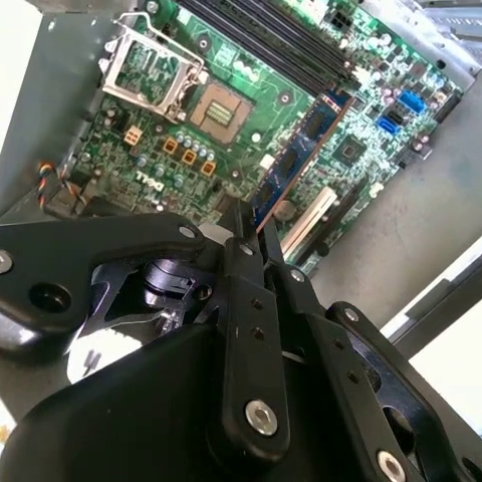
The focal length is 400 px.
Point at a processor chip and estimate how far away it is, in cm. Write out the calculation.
Position in the image: (222, 110)
Opposite edges: (208, 134), (233, 91)
Apparent span = √((233 − 208)² + (134 − 91)²) = 50 px
Physical span ≈ 3.9 cm
Distance from the camera = focal length × physical span / apparent span = 400 × 3.9 / 50 = 31.2 cm
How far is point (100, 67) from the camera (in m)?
0.280
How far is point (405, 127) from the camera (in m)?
0.327
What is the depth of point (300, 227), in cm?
36.2
